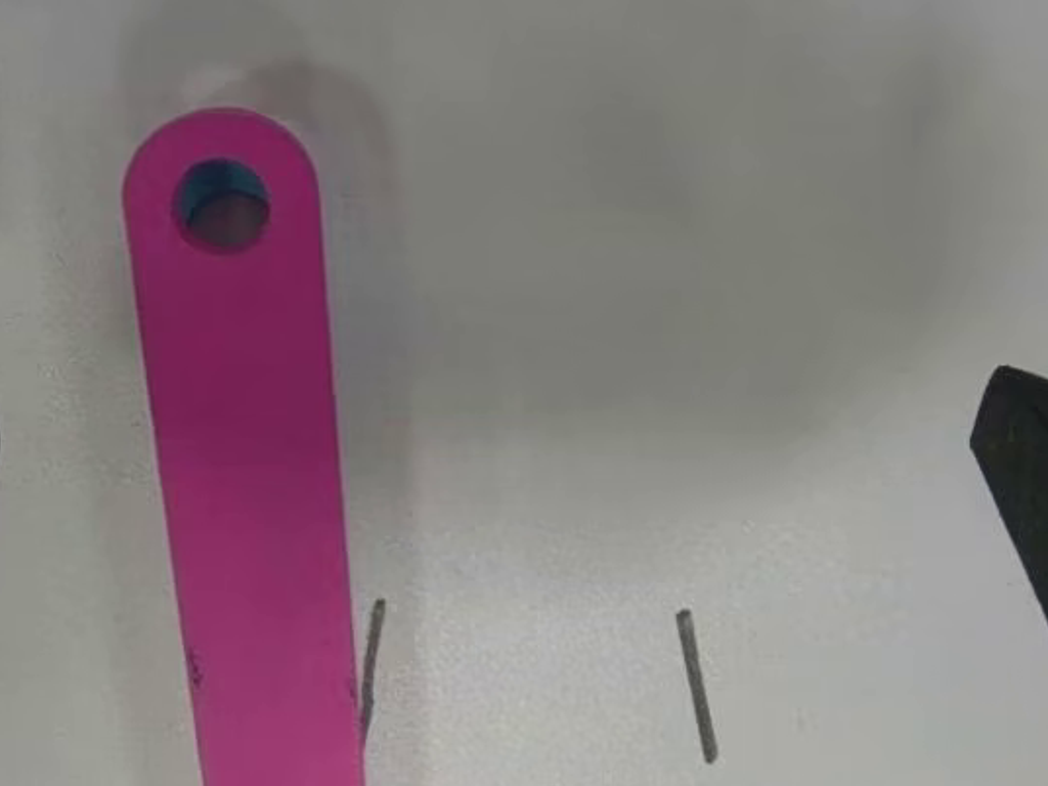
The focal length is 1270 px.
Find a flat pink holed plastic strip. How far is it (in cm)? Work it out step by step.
Location: (259, 589)
Edges: (177, 603), (351, 581)
Apparent size = √((351 - 177)² + (603 - 581)²) = 175 px
True size ≈ 2.0 cm
Distance = focal length × true size / apparent size = 1270 × 2.0 / 175 = 14.5 cm
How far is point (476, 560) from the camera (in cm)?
15.7
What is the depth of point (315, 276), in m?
0.130
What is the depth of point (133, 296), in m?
0.140
